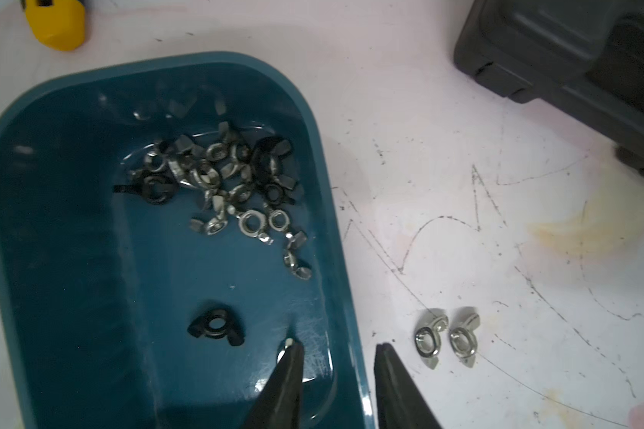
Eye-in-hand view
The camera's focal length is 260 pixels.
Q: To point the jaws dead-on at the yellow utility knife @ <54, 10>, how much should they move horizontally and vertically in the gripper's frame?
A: 7.3 in to the left, 4.9 in up
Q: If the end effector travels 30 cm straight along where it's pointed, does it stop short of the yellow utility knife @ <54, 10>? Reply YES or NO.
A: NO
